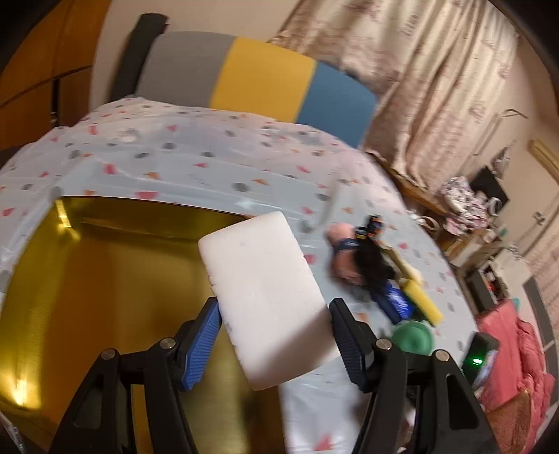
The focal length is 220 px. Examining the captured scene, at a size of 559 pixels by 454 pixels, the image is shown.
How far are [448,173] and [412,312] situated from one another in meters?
1.622

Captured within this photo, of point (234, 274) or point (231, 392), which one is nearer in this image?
point (234, 274)

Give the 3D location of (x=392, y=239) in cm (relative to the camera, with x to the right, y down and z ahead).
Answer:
(31.4, -1.2, 50.8)

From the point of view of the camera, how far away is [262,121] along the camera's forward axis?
78.3 centimetres

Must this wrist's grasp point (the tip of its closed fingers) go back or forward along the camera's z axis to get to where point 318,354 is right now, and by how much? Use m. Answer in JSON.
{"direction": "back", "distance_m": 0.026}

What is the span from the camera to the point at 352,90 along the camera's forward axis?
0.804 metres

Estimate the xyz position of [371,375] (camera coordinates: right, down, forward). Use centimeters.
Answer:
(3.5, 4.8, 6.1)

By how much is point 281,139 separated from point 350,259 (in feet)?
1.815

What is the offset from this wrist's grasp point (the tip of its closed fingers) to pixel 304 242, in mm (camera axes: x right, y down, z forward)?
(51, -37, 232)

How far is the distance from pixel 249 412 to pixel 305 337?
13.4 centimetres

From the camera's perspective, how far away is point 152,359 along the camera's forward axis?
0.062 meters

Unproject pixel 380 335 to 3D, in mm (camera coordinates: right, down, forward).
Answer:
(169, 146, 292)

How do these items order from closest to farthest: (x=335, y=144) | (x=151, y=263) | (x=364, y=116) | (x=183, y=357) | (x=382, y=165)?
(x=183, y=357)
(x=151, y=263)
(x=335, y=144)
(x=364, y=116)
(x=382, y=165)

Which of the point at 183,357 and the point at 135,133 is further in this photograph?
the point at 135,133

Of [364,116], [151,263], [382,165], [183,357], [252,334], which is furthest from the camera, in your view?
[382,165]

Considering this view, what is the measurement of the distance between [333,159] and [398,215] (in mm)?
278

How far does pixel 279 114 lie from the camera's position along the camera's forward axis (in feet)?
2.732

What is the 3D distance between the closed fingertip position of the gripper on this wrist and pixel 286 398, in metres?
0.134

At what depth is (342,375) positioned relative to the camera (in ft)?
0.724

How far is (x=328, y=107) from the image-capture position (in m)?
0.835

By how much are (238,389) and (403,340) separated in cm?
24.4

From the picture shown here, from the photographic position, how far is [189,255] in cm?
25.9

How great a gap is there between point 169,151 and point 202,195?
17.8 centimetres

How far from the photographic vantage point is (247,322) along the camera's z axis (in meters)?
0.109

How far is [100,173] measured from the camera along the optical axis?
0.275 m

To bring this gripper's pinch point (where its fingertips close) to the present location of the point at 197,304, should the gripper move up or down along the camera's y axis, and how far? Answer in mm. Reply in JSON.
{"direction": "down", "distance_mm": 33}
